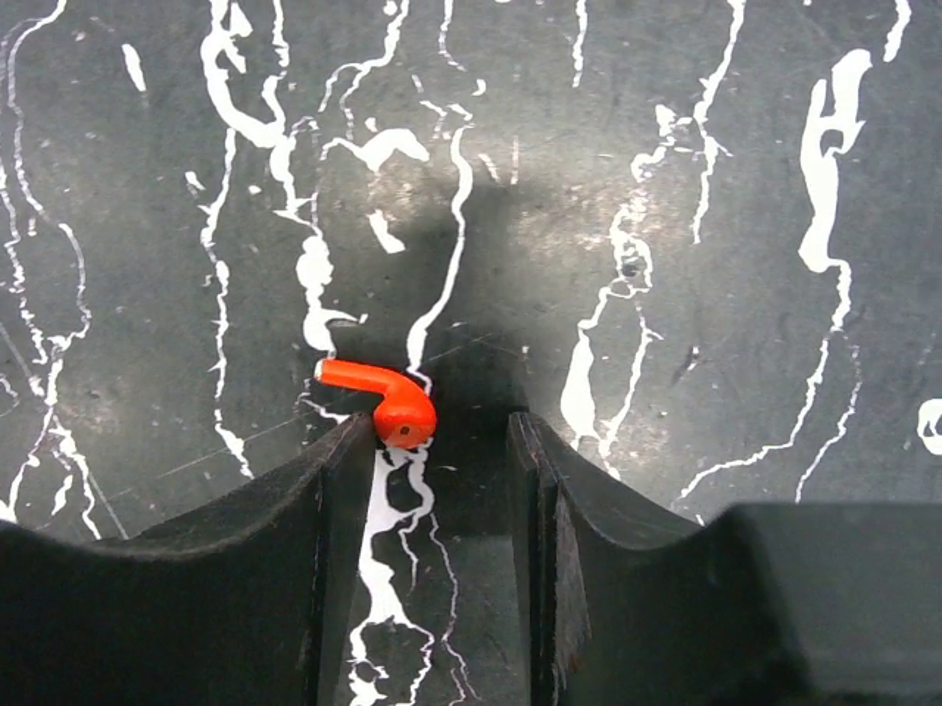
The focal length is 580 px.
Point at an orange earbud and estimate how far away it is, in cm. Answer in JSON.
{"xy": [404, 418], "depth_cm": 14.4}
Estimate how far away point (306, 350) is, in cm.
14.9
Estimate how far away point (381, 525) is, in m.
0.159
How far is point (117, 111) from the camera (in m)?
0.136
